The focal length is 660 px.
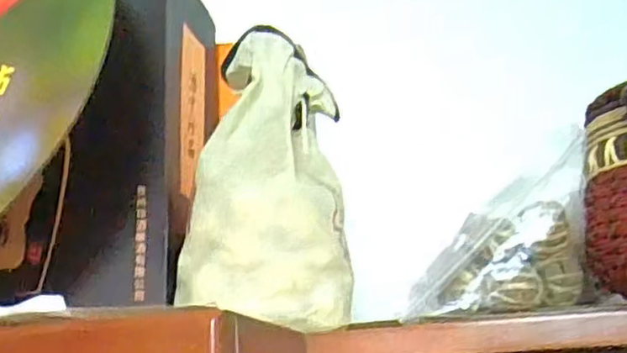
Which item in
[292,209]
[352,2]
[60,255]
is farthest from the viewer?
[352,2]

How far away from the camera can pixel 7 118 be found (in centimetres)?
37.1

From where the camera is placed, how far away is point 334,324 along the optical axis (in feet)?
1.356

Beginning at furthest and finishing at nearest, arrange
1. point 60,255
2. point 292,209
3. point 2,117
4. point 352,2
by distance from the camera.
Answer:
point 352,2, point 60,255, point 292,209, point 2,117

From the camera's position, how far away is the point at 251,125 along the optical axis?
1.504ft

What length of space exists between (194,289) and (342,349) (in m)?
0.100

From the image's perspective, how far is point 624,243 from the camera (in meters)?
0.429

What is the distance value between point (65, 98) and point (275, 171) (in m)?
0.135

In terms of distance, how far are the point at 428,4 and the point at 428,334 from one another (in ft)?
1.650

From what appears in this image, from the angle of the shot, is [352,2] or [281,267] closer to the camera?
[281,267]

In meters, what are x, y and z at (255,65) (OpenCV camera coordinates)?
(-0.042, -0.080, 0.469)

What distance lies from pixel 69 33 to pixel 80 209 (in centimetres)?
13.6

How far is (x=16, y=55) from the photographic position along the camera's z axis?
1.301 feet

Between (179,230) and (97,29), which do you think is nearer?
(97,29)

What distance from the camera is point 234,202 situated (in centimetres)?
41.7

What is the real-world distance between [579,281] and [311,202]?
0.219 metres

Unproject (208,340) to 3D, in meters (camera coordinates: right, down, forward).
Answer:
(-0.041, 0.064, 0.254)

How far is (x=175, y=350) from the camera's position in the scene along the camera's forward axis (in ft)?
0.846

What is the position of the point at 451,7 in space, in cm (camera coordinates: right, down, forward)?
(16.8, -20.6, 79.7)

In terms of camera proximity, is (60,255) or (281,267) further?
(60,255)

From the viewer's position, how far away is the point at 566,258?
1.601 feet

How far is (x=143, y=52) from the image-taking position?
473mm

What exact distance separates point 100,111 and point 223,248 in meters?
0.148
